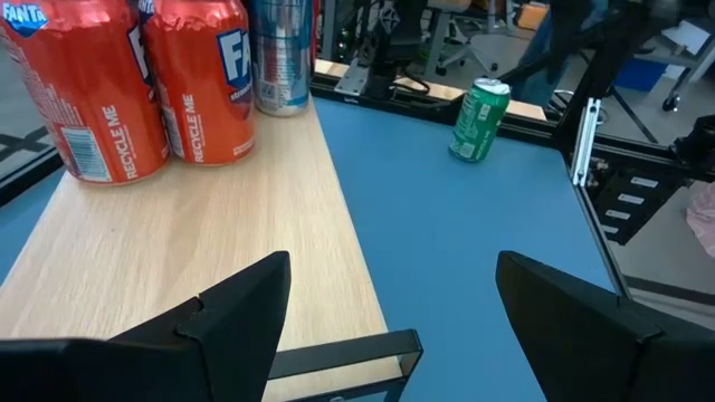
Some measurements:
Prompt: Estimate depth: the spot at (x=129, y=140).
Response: Roughly 223 mm from the viewpoint.

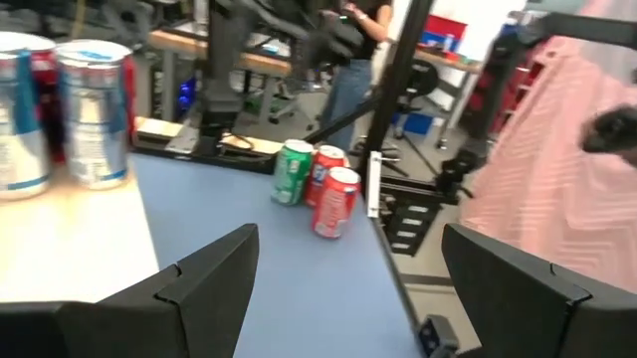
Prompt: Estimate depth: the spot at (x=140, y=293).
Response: Roughly 61 mm from the viewpoint.

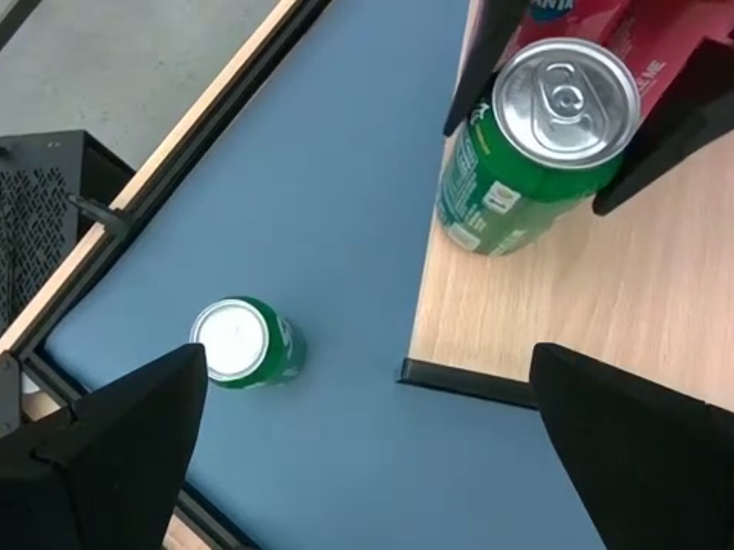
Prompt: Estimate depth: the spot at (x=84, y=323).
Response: Roughly 464 mm from the viewpoint.

